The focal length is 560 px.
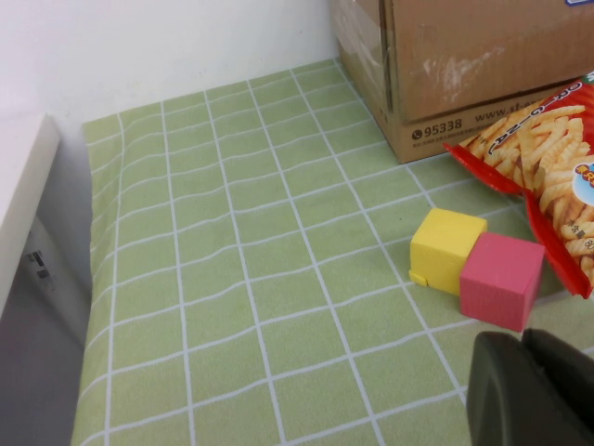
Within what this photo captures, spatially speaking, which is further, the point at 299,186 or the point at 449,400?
the point at 299,186

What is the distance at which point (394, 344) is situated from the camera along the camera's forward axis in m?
0.327

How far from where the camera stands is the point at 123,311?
0.391m

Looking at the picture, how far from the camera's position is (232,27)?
1.934 feet

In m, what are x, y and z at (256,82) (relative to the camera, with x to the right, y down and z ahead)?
(-0.042, -0.164, 0.618)

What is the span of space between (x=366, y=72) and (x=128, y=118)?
0.901 ft

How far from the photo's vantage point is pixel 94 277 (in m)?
0.443

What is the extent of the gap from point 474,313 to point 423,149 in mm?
164

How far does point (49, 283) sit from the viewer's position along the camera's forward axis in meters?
0.661

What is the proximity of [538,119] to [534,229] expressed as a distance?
80 millimetres

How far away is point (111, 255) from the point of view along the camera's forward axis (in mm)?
441

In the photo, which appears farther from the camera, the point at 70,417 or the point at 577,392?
the point at 70,417

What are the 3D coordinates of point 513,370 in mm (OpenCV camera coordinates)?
(36, 23, 93)

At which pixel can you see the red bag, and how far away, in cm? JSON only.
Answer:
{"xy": [548, 177], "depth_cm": 33.2}

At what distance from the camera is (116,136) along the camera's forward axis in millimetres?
596

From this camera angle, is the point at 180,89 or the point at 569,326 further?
the point at 180,89

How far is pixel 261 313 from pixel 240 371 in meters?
0.044

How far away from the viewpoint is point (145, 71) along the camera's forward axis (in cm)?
60.3
